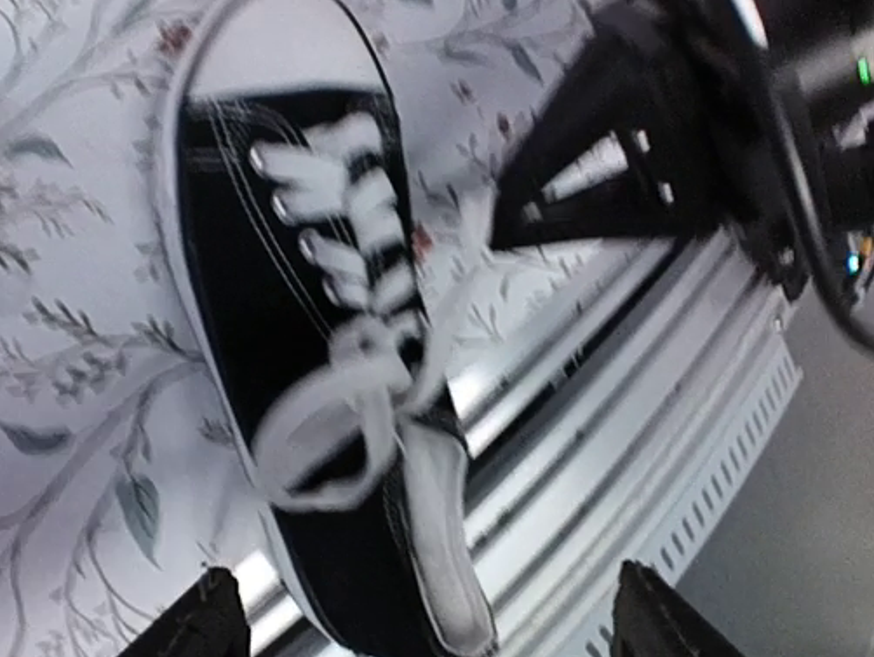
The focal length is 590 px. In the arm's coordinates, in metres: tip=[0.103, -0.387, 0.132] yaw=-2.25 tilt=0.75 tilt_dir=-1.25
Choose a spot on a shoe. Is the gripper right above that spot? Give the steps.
Shoe: at (282, 183)
Going straight down, the gripper lands at: (294, 508)
Error right in the picture: about -0.007 m
Error up in the picture: about 0.103 m
Picture right, in the arm's axes = (cos(yaw), sin(yaw)) = (cos(-2.25), sin(-2.25)) = (-0.628, -0.778)
Picture up, in the arm's axes = (-sin(yaw), cos(yaw)) = (0.778, -0.628)
Move = error right * picture right + error up * picture up = -0.007 * (-0.628, -0.778) + 0.103 * (0.778, -0.628) = (0.085, -0.059) m
New position = tip + move = (0.103, -0.387) + (0.085, -0.059) = (0.188, -0.446) m
Length of the move = sqrt(0.085^2 + (-0.059)^2) = 0.103 m
Lined up (within 0.02 m)? 0.103 >= 0.02, so no
